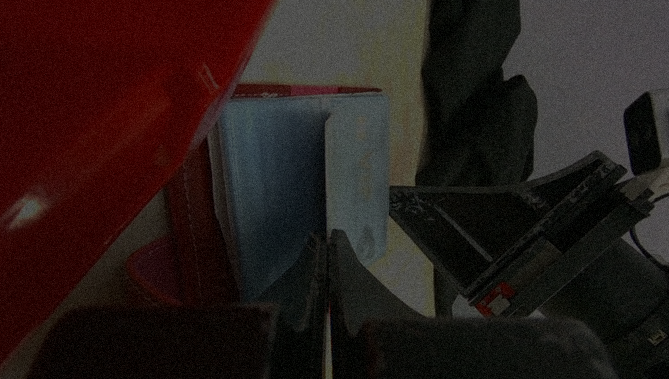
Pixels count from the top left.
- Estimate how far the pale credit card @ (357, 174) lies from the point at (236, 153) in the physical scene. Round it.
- 0.08m
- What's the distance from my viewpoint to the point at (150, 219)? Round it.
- 0.10m
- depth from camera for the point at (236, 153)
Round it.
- 0.12m
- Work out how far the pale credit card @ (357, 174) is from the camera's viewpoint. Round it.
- 0.19m
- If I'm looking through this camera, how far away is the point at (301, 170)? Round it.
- 0.15m
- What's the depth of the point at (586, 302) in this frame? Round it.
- 0.19m
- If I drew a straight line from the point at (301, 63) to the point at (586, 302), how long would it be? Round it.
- 0.18m
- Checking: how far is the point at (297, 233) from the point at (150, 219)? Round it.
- 0.06m
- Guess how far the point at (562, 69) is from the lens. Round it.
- 0.56m
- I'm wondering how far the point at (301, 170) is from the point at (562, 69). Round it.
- 0.56m
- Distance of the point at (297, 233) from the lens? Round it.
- 0.15m
